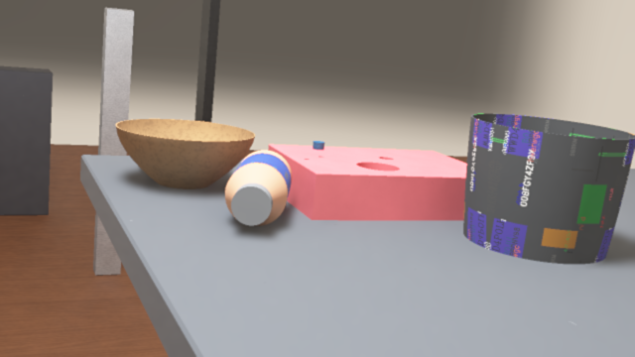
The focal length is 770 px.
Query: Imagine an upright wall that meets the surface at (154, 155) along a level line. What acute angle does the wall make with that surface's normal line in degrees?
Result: 59 deg
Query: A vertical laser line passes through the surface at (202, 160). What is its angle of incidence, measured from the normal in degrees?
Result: 58 deg
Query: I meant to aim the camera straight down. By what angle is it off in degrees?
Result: 79 deg
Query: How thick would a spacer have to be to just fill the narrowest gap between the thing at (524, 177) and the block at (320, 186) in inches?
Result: 0.2 in
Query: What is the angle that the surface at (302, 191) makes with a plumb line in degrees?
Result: 0 deg
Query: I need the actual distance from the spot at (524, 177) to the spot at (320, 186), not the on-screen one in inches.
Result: 6.5 in
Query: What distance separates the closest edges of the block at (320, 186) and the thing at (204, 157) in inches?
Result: 0.8 in
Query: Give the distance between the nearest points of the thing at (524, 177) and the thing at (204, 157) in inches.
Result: 7.8 in
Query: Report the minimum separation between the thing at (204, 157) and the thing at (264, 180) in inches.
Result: 0.7 in
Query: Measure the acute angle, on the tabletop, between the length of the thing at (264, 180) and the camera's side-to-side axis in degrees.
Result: 89 deg
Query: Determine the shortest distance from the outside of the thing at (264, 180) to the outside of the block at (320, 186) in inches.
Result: 0.2 in
